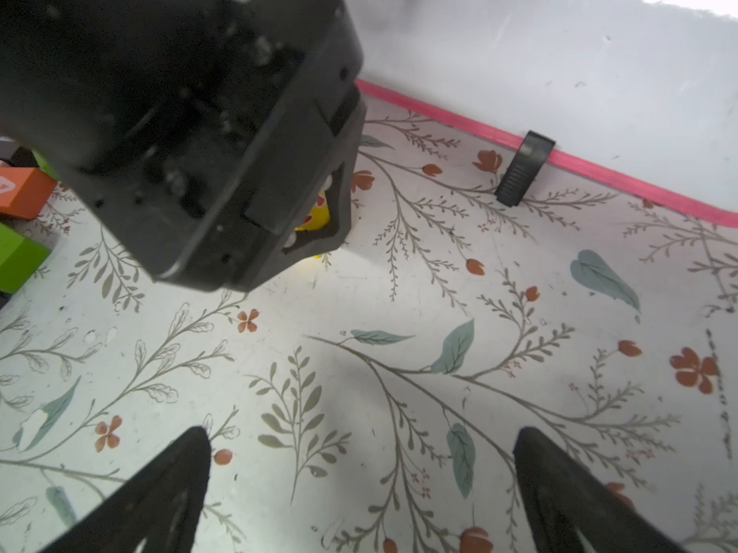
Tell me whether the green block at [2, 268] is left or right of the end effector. Looks like left.
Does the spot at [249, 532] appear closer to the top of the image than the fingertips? No.
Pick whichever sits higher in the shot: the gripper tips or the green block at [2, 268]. In the shot, the green block at [2, 268] appears higher than the gripper tips.
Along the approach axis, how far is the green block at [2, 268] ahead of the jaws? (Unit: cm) It's 9.3 centimeters.
